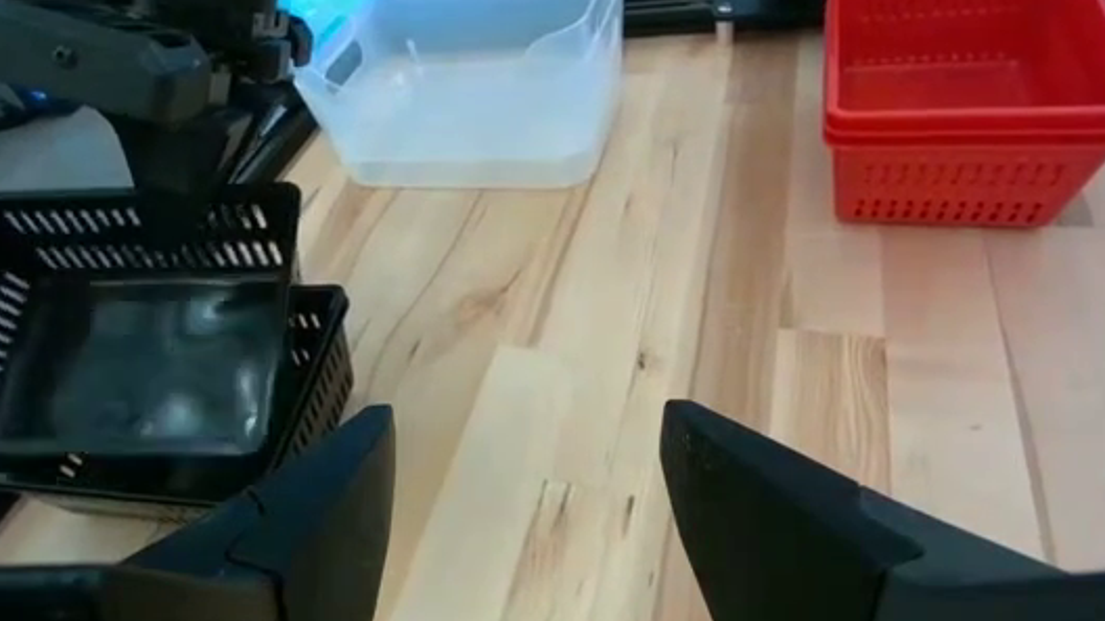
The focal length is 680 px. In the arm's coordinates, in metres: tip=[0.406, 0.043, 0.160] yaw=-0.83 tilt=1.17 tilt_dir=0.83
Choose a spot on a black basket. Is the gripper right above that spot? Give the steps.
Black basket: at (70, 333)
Where the gripper would land: below the image
Error right in the image ≈ -0.228 m
Error up in the image ≈ 0.168 m
Image right, in the arm's axes = (cos(yaw), sin(yaw)) = (cos(-0.83), sin(-0.83)) = (0.675, -0.738)
Image up, in the arm's axes = (-sin(yaw), cos(yaw)) = (0.738, 0.675)
Move = error right * image right + error up * image up = -0.228 * (0.675, -0.738) + 0.168 * (0.738, 0.675) = (-0.030, 0.282) m
Goal = tip + move = (0.406, 0.043) + (-0.030, 0.282) = (0.376, 0.325) m
Distance to move = sqrt((-0.030)^2 + 0.282^2) = 0.284 m
Lined up (within 0.02 m)? 0.284 >= 0.02, so no
